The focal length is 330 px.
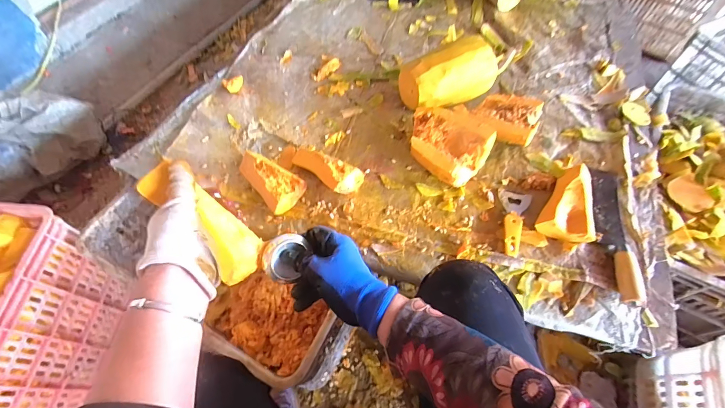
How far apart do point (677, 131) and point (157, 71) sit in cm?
168.3

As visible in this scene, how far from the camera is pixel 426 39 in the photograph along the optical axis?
35.27 inches

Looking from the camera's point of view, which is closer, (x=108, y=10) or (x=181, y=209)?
(x=181, y=209)

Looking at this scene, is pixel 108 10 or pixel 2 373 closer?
pixel 2 373

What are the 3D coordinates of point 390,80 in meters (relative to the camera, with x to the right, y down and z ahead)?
(0.067, -0.296, 0.802)

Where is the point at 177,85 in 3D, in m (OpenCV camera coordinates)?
(-0.740, -0.473, 1.339)

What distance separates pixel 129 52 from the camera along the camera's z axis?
140.1 centimetres

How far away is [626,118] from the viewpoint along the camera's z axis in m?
0.705

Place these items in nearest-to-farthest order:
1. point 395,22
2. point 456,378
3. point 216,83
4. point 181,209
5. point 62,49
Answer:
1. point 456,378
2. point 181,209
3. point 216,83
4. point 395,22
5. point 62,49

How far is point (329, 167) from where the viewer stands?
2.060ft

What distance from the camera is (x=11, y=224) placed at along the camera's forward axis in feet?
2.084

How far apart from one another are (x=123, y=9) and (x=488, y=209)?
179.1 cm

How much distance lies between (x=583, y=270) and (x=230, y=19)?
1659 mm

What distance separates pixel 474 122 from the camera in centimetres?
64.3

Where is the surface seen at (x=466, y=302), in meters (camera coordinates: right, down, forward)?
(0.122, 0.115, 0.393)

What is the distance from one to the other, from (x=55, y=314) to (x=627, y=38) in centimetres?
141.3

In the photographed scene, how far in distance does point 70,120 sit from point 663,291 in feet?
4.943

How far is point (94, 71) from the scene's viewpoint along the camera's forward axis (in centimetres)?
134.9

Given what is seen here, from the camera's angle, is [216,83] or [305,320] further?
[216,83]

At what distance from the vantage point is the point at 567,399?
259mm

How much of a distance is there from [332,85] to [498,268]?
0.557 metres

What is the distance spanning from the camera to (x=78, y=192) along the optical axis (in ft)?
3.494

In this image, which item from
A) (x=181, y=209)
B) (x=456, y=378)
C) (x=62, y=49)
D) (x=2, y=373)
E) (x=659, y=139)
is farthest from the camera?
(x=62, y=49)
